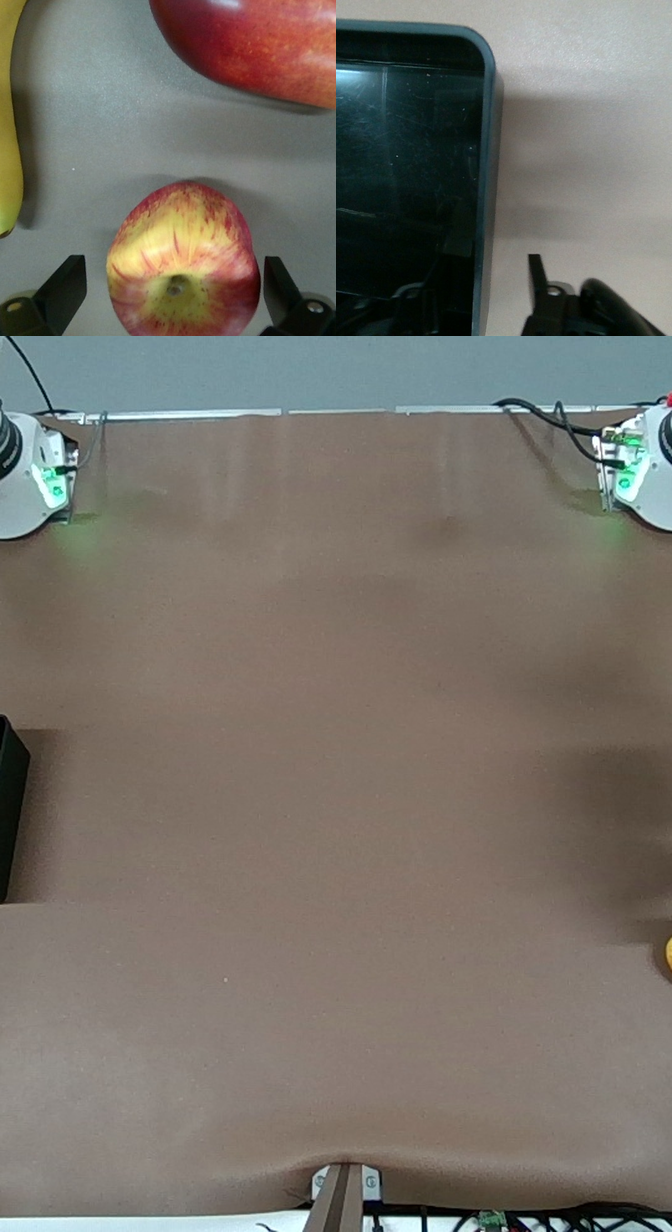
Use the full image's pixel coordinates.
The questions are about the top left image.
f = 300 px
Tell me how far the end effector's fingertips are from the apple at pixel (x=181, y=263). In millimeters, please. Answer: 52
